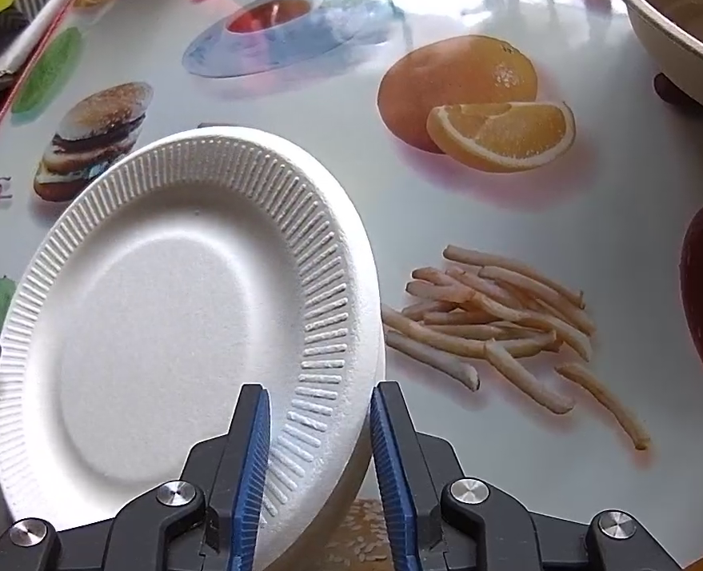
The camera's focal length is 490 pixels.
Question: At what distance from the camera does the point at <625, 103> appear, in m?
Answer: Looks like 0.157 meters.

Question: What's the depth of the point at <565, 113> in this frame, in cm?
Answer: Somewhere near 16.3 centimeters.

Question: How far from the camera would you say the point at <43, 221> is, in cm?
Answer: The depth is 24.3 centimeters.

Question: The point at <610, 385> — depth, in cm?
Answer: Its depth is about 12.9 centimeters.

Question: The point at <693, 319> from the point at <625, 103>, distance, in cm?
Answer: 8.4 centimeters

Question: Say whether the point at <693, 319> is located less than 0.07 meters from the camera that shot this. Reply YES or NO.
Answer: NO

